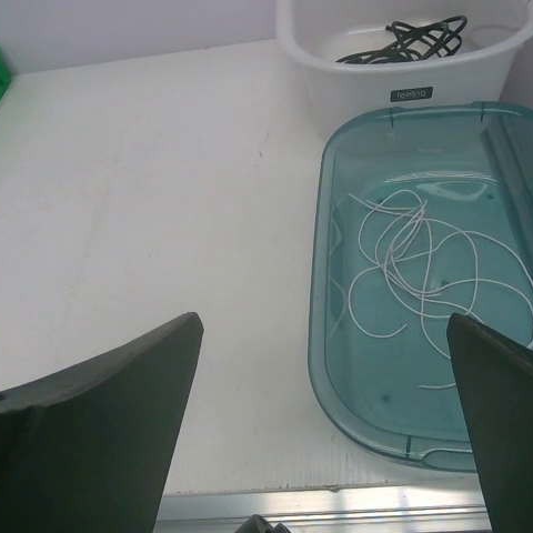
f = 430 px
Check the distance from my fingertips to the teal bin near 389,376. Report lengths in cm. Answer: 27.4
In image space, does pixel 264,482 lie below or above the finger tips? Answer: below
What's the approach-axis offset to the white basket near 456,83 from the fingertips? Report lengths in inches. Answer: 14.1
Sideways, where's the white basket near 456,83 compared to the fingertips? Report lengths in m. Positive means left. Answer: -0.139
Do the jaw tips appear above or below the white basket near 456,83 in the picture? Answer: below
